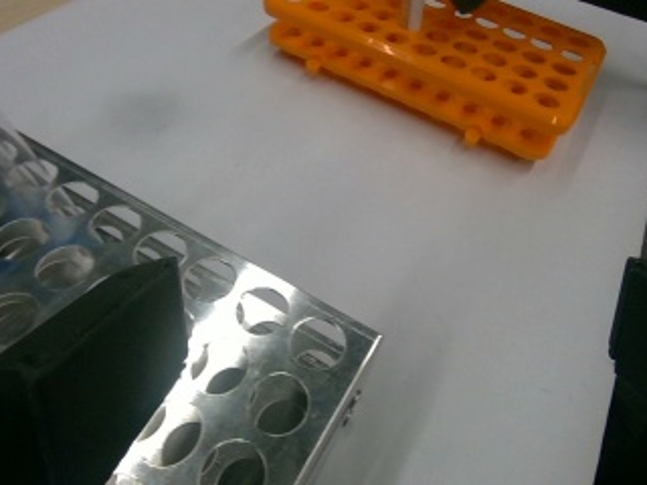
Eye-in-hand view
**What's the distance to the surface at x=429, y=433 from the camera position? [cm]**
20.3 centimeters

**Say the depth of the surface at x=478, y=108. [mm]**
309 millimeters

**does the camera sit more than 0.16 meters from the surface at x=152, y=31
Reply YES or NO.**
YES

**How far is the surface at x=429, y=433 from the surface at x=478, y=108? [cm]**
22.5 centimeters

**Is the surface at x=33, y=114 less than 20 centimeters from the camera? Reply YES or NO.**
NO

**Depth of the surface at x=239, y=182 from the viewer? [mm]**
289 millimeters

